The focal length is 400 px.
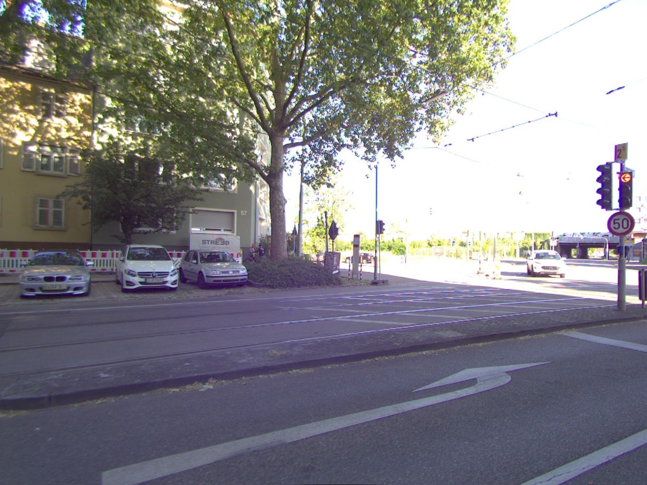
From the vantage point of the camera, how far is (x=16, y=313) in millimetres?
8038

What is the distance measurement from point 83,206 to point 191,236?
618 centimetres

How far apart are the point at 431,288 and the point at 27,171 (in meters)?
22.5

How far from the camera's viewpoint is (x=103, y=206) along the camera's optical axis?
19.9 m

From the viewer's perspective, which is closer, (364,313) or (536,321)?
(536,321)

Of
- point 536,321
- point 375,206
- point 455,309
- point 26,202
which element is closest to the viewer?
point 536,321

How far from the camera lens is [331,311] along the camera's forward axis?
345 inches

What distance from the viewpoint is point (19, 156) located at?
73.8ft

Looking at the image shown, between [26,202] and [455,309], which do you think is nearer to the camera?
[455,309]

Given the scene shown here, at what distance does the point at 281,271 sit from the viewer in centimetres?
1614

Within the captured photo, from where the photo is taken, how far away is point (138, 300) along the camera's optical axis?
1065 centimetres

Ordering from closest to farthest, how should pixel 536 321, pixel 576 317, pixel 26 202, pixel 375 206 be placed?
pixel 536 321 → pixel 576 317 → pixel 375 206 → pixel 26 202

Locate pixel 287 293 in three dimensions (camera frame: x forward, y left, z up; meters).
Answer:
(12.37, 1.10, -1.50)

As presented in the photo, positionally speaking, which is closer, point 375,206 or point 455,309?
point 455,309

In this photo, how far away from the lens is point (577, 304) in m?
10.2

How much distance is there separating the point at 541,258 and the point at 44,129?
1183 inches

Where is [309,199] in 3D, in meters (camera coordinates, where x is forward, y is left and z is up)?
(60.65, 2.11, 6.24)

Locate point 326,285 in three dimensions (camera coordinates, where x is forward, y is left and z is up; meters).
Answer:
(15.49, -0.14, -1.61)

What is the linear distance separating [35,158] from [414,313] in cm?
2379

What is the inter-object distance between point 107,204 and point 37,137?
22.7 feet

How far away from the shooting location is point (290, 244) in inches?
1284

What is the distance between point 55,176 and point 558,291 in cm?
2598

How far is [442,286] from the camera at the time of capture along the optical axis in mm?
14564
